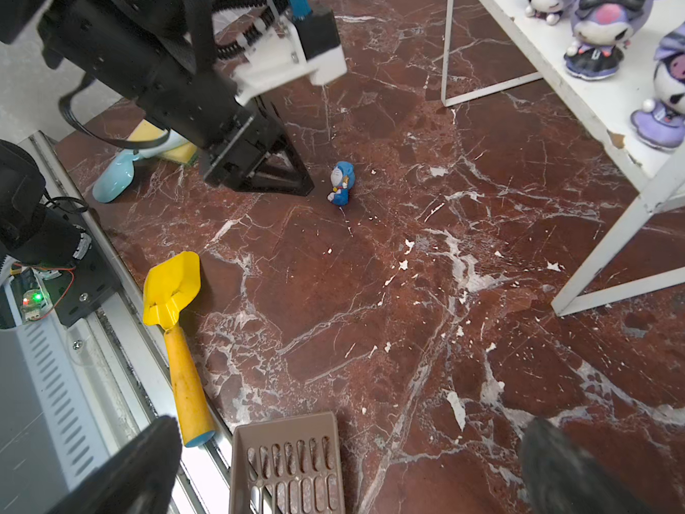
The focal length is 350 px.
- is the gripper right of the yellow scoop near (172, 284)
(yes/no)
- Yes
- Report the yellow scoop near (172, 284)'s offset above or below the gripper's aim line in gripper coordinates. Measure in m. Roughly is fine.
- Down 0.13 m
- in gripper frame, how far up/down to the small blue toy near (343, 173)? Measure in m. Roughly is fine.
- Down 0.04 m
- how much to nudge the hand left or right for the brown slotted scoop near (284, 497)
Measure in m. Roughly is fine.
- Left 0.05 m
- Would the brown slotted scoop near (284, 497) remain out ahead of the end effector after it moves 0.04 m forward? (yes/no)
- Yes
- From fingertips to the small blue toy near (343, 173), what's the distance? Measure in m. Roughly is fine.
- ~0.33 m
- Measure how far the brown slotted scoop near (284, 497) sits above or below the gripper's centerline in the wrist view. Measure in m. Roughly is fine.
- Down 0.21 m
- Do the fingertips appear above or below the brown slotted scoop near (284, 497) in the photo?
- Above
